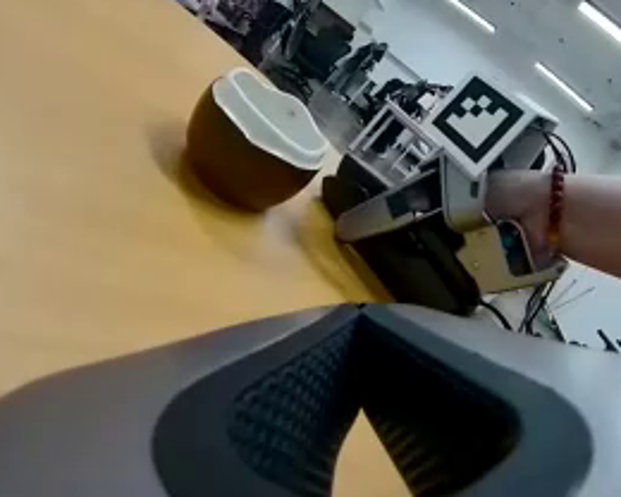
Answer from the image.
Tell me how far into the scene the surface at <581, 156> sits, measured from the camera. Relative to the camera, the surface at <581, 156> sits at a depth of 4901 mm.
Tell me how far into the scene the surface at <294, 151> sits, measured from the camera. Relative to the camera, the surface at <294, 151> sits at a depth of 208 mm.
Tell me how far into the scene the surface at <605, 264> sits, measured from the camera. Relative to the camera, the surface at <605, 264> sits at a depth of 217 mm.
